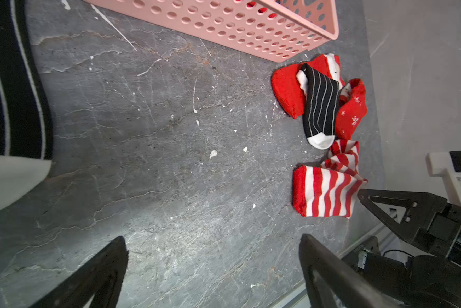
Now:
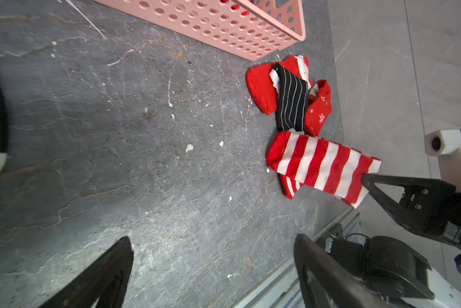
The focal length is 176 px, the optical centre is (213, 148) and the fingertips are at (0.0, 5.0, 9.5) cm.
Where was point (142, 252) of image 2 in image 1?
[167, 256]
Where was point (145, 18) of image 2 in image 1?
[172, 27]
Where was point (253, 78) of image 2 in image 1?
[279, 81]
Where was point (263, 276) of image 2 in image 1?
[287, 289]
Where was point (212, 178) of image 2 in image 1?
[235, 185]
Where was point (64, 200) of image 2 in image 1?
[98, 203]
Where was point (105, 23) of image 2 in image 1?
[136, 35]
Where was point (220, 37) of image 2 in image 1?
[245, 41]
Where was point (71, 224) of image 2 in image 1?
[104, 226]
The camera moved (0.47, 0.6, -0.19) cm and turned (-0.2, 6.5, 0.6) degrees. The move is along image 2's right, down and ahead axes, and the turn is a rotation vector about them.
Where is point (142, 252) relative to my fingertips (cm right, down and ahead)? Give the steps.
In image 1: (167, 256)
Lens distortion: small
Without the rotation = (167, 256) rotated by (0.2, -6.5, -0.6) degrees = (146, 260)
Disparity in y = 260 - 252 = 8 px, too small to triangulate
Depth by eye ~ 16.5 cm
Right of the camera ~ -6.7 cm
Down from the camera ~ 9.2 cm
From the fingertips = (right, down, depth) - fingertips = (-6.7, 9.2, 16.5) - (0.0, 5.0, 9.5) = (-6.7, 4.2, 7.0) cm
Is that point where the fingertips would close? no
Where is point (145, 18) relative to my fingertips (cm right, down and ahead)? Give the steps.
In image 1: (172, 27)
Lens distortion: small
Without the rotation = (172, 27) rotated by (0.2, -6.5, -0.6) degrees = (149, 22)
Disparity in x = 149 - 145 = 4 px, too small to triangulate
Depth by eye ~ 18.3 cm
Right of the camera ~ -7.1 cm
Down from the camera ~ -12.6 cm
From the fingertips = (right, down, depth) - fingertips = (-7.1, -12.6, 18.3) - (0.0, 5.0, 9.5) = (-7.1, -17.6, 8.8) cm
Is that point where the fingertips would close? no
